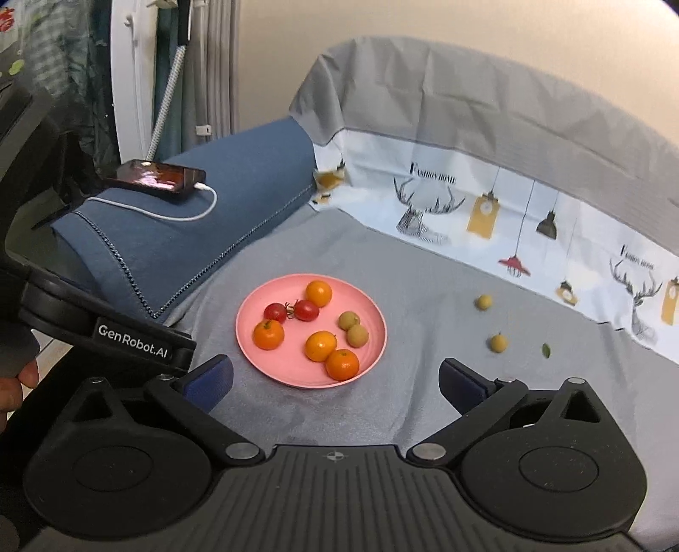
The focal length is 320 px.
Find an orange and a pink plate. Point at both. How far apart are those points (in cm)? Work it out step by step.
Orange: pixel (343, 361), depth ≈ 36.6 cm
Pink plate: pixel (286, 364), depth ≈ 38.6 cm
Gap across the image ≈ 7.1 cm
Depth gap = 38.6 − 36.6 = 2.0 cm
Distance = √(gap across the image² + depth gap²) = √(7.1² + 2.0²) = 7.4 cm
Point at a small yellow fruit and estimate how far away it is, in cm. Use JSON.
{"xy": [498, 342], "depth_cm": 43.4}
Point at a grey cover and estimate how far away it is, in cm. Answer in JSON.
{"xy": [522, 119], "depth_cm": 57.5}
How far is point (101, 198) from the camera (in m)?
0.349
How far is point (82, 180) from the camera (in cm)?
150.1
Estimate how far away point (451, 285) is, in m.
0.554
